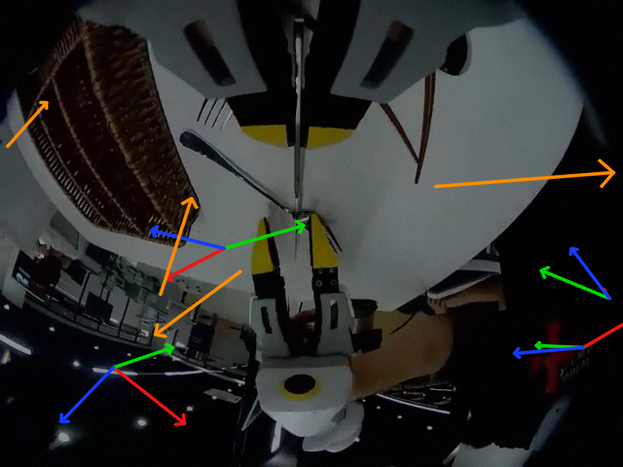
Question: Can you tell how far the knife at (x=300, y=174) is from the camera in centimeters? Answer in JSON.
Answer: {"answer_cm": 17.4}

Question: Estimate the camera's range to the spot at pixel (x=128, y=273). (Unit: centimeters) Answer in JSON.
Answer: {"answer_cm": 347.0}

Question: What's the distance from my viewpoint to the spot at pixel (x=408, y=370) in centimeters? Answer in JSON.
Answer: {"answer_cm": 21.0}

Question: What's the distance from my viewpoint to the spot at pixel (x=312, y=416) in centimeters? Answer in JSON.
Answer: {"answer_cm": 9.9}

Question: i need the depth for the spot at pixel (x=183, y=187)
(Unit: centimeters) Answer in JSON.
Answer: {"answer_cm": 18.4}

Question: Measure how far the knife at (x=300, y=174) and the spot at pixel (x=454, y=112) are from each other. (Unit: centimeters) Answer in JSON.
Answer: {"answer_cm": 13.9}

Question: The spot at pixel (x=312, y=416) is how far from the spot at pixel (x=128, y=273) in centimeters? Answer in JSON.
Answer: {"answer_cm": 522.4}

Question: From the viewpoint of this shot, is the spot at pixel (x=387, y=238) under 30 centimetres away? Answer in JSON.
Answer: {"answer": true}

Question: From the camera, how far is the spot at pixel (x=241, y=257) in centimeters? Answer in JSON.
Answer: {"answer_cm": 33.5}

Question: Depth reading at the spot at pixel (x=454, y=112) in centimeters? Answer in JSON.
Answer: {"answer_cm": 9.1}

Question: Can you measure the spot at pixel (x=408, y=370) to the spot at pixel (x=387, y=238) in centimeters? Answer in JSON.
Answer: {"answer_cm": 18.3}

